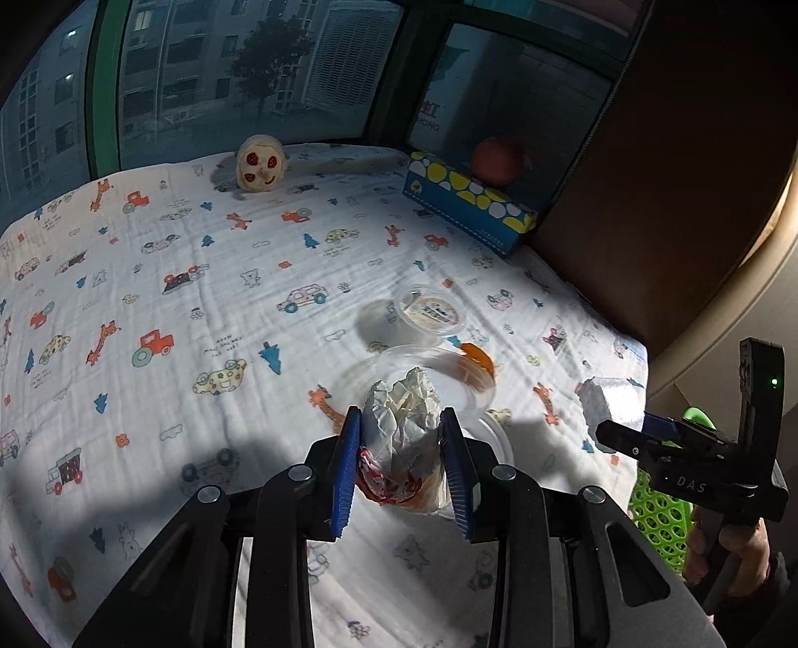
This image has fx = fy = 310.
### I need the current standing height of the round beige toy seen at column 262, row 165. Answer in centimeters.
8.3

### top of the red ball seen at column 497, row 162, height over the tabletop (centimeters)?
15.4

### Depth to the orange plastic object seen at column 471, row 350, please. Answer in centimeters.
26.6

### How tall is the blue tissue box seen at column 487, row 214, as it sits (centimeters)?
7.8

